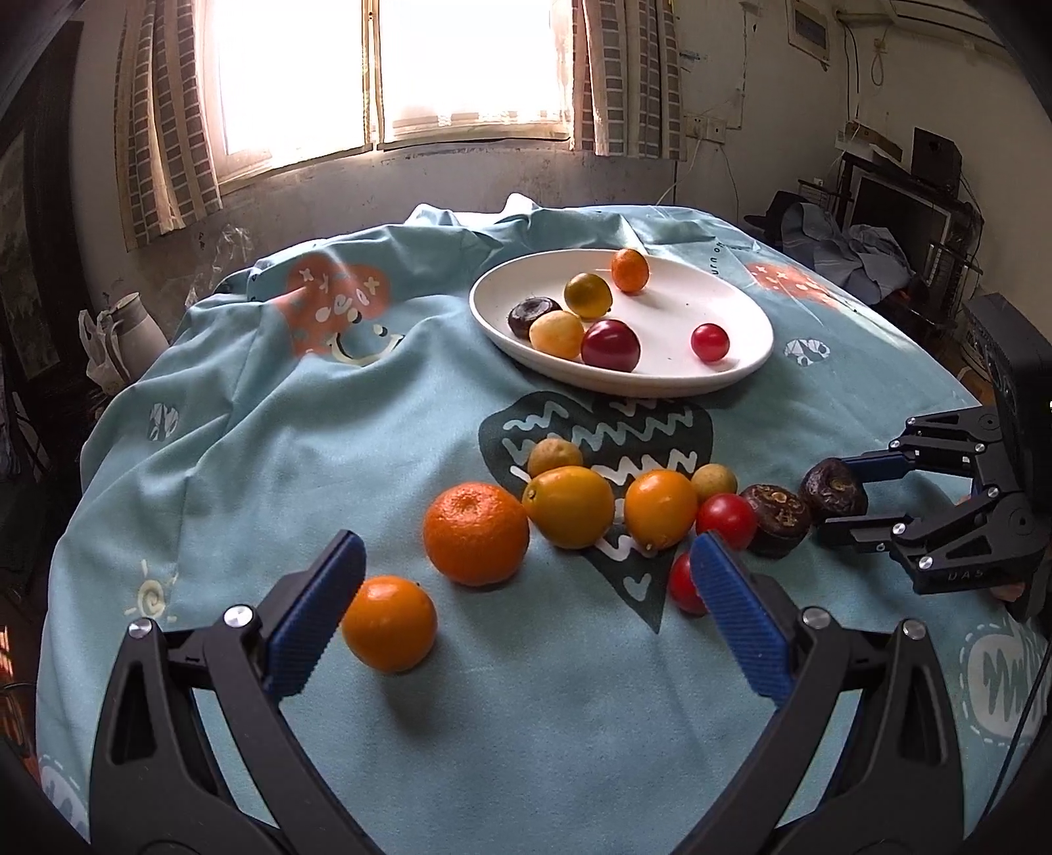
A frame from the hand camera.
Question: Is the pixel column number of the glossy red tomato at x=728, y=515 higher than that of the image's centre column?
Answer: yes

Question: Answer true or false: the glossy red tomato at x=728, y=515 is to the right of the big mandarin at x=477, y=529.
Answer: true

